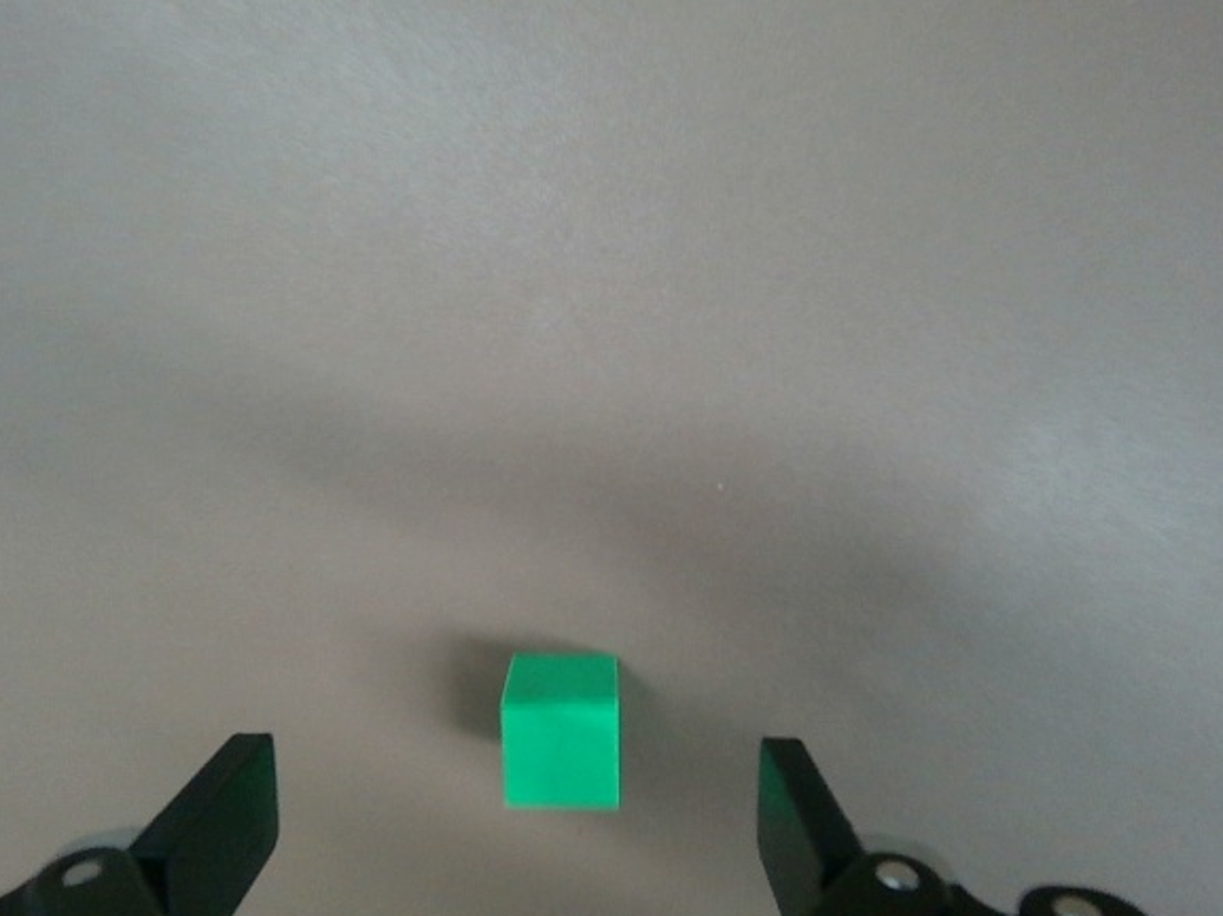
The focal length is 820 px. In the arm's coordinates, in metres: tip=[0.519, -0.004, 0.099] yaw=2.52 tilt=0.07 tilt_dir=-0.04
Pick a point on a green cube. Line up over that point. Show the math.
Green cube: at (560, 698)
Spot straight below the gripper: (548, 665)
Gap right in the picture ≈ 0.004 m
Gap up in the picture ≈ -0.006 m
Picture right, in the arm's axes = (cos(yaw), sin(yaw)) = (cos(2.52), sin(2.52)) = (-0.813, 0.582)
Picture up, in the arm's axes = (-sin(yaw), cos(yaw)) = (-0.582, -0.813)
Move = gap right × picture right + gap up × picture up = 0.004 × (-0.813, 0.582) + (-0.006) × (-0.582, -0.813) = (0.000, 0.007) m
Target = tip + move = (0.519, -0.004) + (0.000, 0.007) = (0.519, 0.003) m
Length of the move = √(0.000² + 0.007²) = 0.007 m
Already lined up (within 0.02 m)? 0.007 < 0.02, so yes
